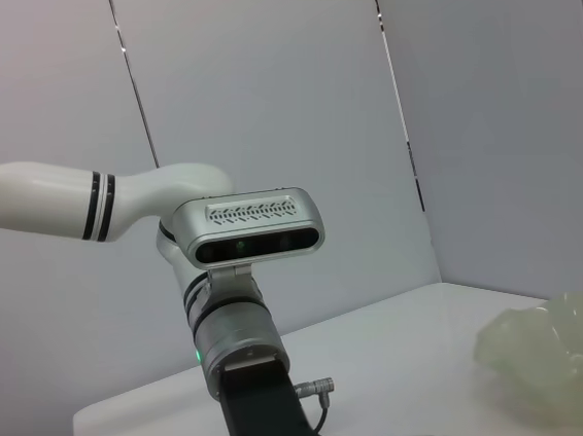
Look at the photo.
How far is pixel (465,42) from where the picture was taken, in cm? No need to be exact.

83 cm

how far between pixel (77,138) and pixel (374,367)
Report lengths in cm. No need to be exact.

50 cm

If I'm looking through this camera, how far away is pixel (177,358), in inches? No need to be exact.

36 in

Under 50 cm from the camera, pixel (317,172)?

no

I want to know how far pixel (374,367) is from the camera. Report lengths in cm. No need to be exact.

72 cm

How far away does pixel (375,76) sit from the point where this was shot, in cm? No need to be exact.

100 cm

